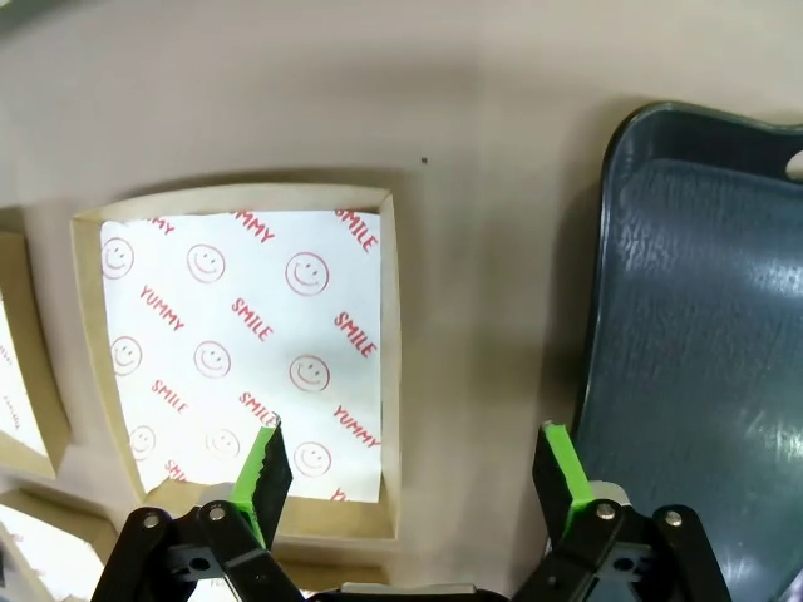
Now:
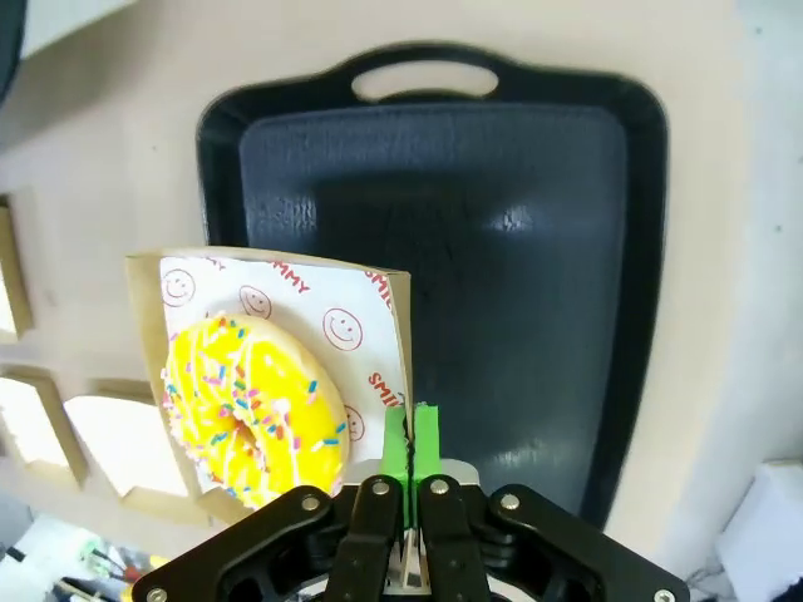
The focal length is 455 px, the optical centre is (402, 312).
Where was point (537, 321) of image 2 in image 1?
out of view
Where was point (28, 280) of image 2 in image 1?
[63, 364]
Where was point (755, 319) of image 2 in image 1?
out of view
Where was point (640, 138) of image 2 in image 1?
out of view
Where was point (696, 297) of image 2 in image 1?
out of view
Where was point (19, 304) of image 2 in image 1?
[49, 407]
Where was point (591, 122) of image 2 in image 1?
out of view
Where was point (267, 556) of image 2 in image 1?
on the gripper
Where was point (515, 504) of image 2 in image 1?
on the gripper
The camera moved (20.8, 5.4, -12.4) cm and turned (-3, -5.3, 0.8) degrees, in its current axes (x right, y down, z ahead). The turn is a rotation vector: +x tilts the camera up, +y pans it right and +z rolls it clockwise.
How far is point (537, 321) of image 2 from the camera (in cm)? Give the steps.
In image 1: out of view, so can't triangulate
Depth ≈ 28.4 cm
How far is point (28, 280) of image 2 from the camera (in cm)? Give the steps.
In image 1: (63, 364)
Lens distortion: too large to triangulate
Depth ≈ 34.7 cm
